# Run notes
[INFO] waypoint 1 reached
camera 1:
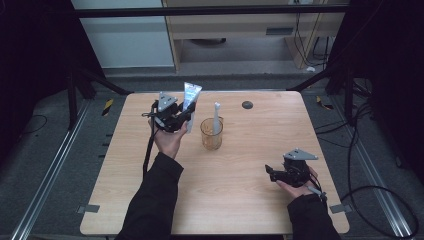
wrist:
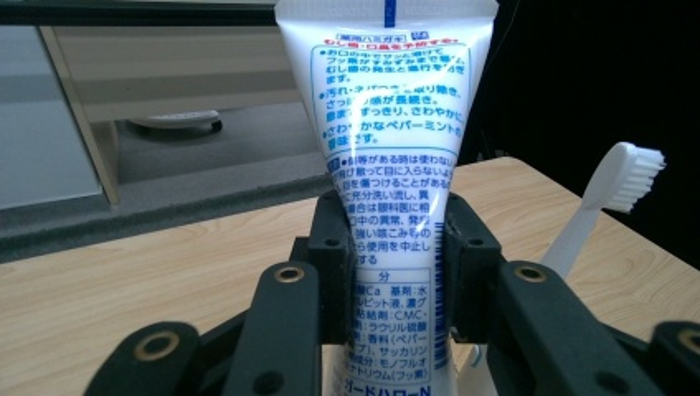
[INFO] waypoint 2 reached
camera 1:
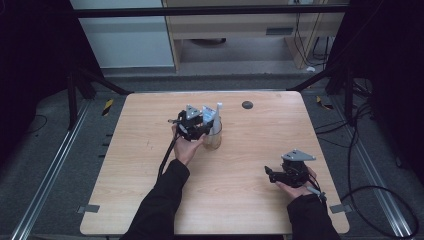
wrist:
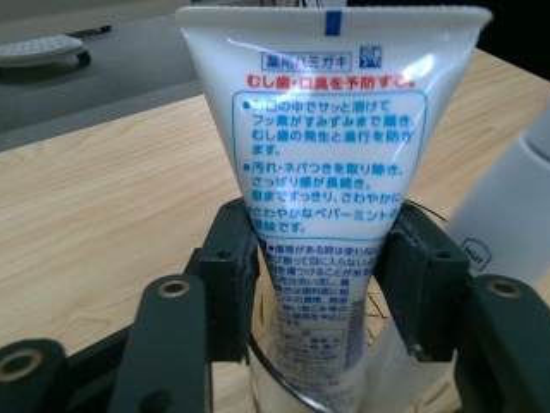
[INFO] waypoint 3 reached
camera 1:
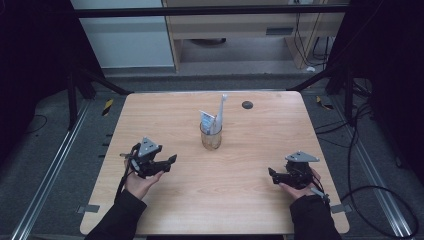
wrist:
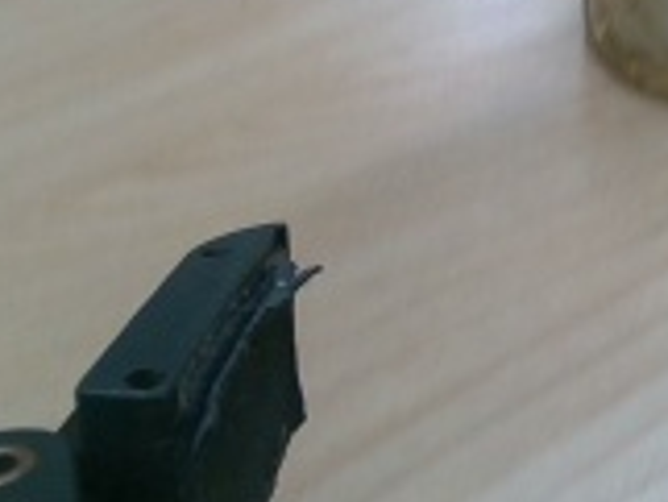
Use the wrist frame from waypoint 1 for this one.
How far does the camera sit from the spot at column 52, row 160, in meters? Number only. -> 1.104
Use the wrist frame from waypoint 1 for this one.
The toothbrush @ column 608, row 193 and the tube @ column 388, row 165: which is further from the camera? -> toothbrush
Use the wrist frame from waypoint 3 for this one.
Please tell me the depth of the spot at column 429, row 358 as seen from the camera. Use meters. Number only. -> 0.204
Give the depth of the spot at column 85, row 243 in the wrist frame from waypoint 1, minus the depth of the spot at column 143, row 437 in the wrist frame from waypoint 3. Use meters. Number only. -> 1.036
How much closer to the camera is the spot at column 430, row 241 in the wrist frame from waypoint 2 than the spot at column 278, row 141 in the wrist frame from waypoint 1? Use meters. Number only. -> 1.661
